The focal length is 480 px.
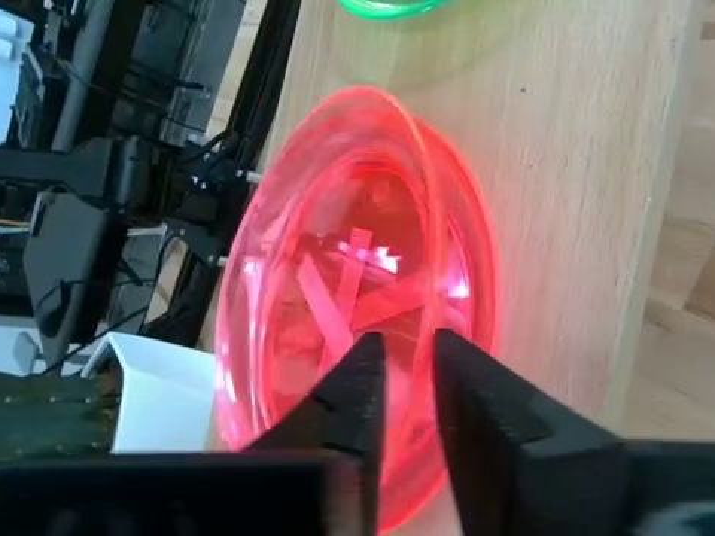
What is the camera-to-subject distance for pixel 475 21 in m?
0.17

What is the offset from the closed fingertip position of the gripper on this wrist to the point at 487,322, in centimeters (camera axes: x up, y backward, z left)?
(0.3, -3.2, -2.6)

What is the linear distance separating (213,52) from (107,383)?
309.6 centimetres

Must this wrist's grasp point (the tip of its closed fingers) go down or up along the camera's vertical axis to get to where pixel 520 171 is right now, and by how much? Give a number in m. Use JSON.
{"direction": "up", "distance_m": 0.048}

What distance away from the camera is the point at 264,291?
0.22 meters

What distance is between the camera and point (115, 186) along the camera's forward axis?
0.50 meters

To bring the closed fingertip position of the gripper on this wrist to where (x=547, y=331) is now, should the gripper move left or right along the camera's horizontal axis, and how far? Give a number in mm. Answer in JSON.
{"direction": "right", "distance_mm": 41}

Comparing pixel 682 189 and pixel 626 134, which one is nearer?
pixel 626 134

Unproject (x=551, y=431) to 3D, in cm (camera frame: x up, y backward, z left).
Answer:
(-2.1, -6.2, -2.5)

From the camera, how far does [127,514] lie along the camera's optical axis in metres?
0.04

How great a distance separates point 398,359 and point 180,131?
336.4 centimetres

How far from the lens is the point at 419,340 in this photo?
0.15 m

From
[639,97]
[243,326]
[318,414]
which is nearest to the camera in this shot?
[318,414]

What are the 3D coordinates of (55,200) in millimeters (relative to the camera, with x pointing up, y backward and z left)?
(157, -1119, 698)

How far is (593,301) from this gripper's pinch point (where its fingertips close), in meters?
0.05

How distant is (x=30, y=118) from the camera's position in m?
0.83

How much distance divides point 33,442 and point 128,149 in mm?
290

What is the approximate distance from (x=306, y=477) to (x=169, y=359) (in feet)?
1.50

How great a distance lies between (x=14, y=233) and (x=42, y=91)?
226.1 cm

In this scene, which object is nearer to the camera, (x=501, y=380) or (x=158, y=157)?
(x=501, y=380)

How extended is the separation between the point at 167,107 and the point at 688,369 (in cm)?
362.1

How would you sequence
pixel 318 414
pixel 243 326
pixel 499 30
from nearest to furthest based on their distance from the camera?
pixel 318 414 < pixel 499 30 < pixel 243 326

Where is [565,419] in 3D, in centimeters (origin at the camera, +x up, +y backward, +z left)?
(-2.1, -6.5, -2.8)

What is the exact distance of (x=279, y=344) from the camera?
0.21 m

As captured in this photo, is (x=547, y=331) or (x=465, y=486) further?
(x=547, y=331)

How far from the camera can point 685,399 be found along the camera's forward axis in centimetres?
22.8

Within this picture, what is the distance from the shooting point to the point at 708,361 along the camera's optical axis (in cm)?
22.5
